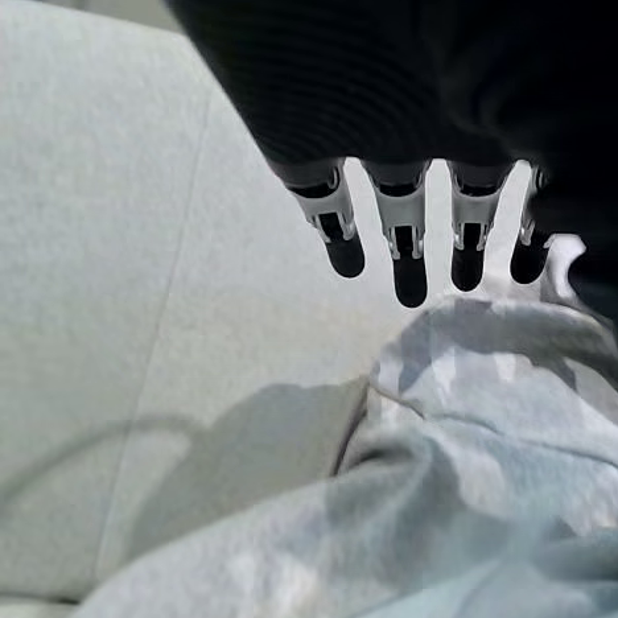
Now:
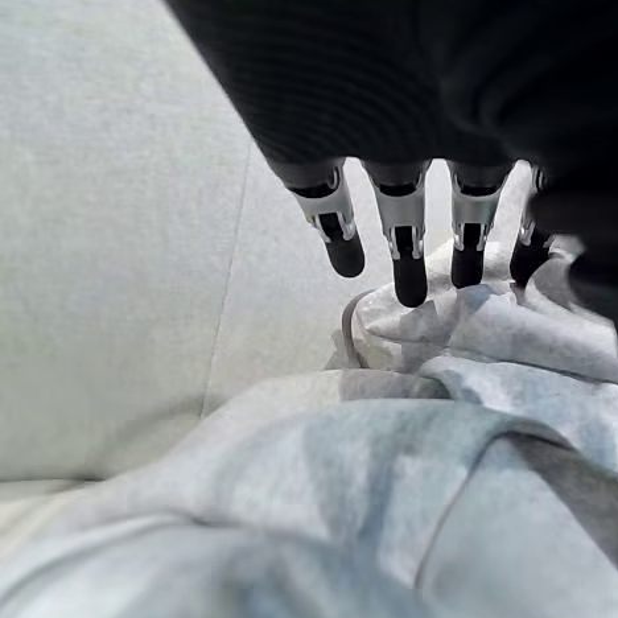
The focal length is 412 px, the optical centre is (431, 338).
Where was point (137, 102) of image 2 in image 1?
[55, 194]
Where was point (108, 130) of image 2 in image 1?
[19, 222]
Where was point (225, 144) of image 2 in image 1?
[153, 235]
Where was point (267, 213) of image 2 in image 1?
[197, 304]
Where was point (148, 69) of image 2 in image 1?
[71, 160]
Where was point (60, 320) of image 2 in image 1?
out of view
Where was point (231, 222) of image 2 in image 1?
[154, 315]
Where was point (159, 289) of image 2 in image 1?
[62, 389]
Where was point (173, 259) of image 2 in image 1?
[82, 356]
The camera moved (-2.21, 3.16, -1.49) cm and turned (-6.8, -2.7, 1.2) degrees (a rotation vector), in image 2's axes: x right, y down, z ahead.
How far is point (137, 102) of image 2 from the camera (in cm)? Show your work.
Match in image 1: (55, 194)
Lens distortion: small
With the camera's turn undone = (55, 194) rotated by (6.8, 2.7, -1.2) degrees = (69, 152)
Shift in x = 69 - 137 = -68 px
Pixels from centre = 69 - 431 = -362 px
Depth = (focal length * move right - pixels from centre * move ahead) / shift = (412 * (-2.21) - (-362) * (-1.49)) / (-68) = (-910.52 - 539.38) / (-68) = -1449.9 / (-68) = 21.3 cm
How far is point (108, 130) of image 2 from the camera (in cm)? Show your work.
Match in image 1: (19, 222)
Lens distortion: small
With the camera's turn undone = (19, 222) rotated by (6.8, 2.7, -1.2) degrees = (38, 182)
Shift in x = 38 - 108 = -70 px
Pixels from centre = 38 - 431 = -393 px
Depth = (focal length * move right - pixels from centre * move ahead) / shift = (412 * (-2.21) - (-393) * (-1.49)) / (-70) = (-910.52 - 585.57) / (-70) = -1496.09 / (-70) = 21.4 cm
